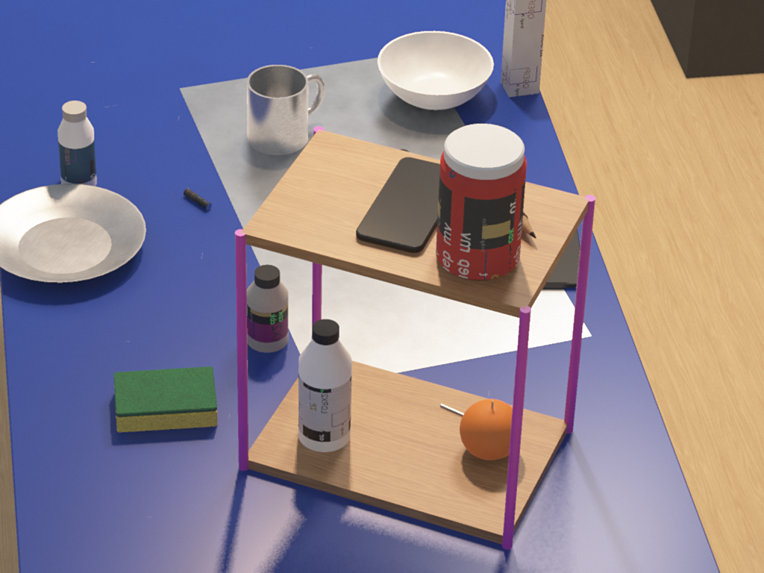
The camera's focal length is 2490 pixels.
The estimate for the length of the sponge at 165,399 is 0.4 feet.
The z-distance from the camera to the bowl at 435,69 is 11.2 feet.
